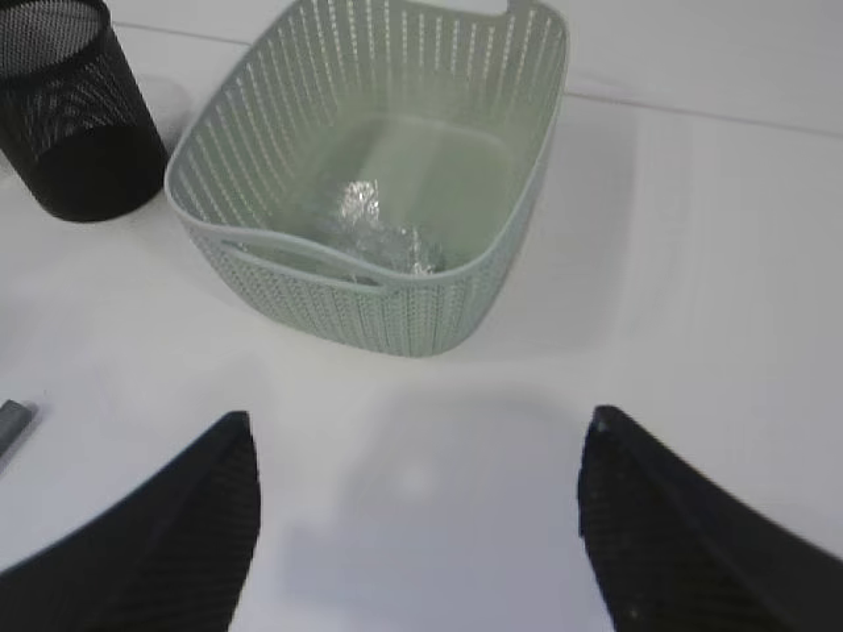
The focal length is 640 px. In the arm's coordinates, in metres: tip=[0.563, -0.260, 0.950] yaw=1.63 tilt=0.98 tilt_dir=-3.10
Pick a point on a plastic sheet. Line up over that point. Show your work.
Plastic sheet: pixel (376, 231)
Going straight down, the gripper lands at: (404, 573)
Gap right in the image ~ -0.013 m
Gap up in the image ~ 0.151 m
Image right, in the arm's axes = (cos(yaw), sin(yaw)) = (cos(1.63), sin(1.63)) = (-0.059, 0.998)
Image up, in the arm's axes = (-sin(yaw), cos(yaw)) = (-0.998, -0.059)
Move = gap right * image right + gap up * image up = -0.013 * (-0.059, 0.998) + 0.151 * (-0.998, -0.059) = (-0.150, -0.022) m
Goal = tip + move = (0.563, -0.260) + (-0.150, -0.022) = (0.413, -0.282) m
Length of the move = sqrt((-0.150)**2 + (-0.022)**2) = 0.152 m
Lined up already (within 0.02 m)? 0.152 >= 0.02, so no
